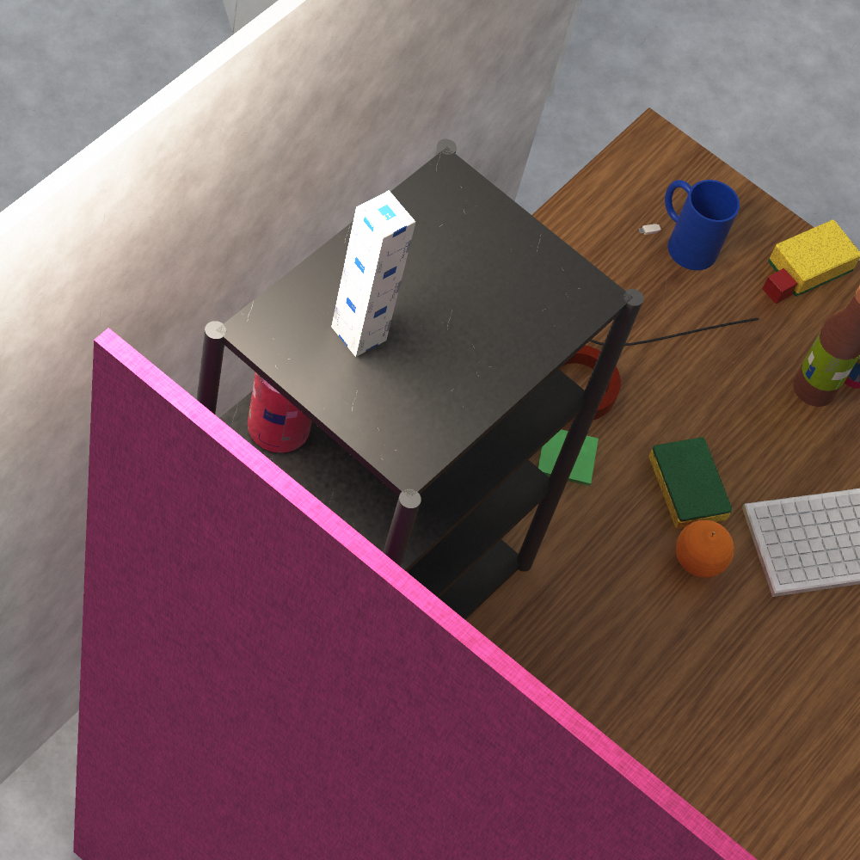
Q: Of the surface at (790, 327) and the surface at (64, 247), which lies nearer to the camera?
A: the surface at (64, 247)
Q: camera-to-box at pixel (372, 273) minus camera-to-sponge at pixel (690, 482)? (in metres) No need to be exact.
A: -0.8 m
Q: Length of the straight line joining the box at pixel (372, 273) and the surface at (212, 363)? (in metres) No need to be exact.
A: 0.2 m
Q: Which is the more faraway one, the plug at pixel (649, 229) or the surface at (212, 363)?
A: the plug at pixel (649, 229)
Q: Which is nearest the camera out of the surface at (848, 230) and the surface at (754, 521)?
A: the surface at (754, 521)
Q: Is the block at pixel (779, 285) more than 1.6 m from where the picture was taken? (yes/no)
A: yes
